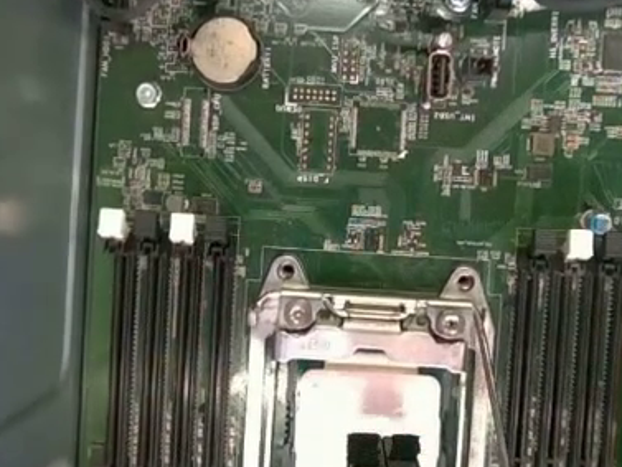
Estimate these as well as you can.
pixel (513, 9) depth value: 20 cm
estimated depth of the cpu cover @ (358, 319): 20 cm
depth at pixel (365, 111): 20 cm
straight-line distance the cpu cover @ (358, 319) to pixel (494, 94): 8 cm
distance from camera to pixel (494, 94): 20 cm
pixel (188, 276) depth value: 20 cm
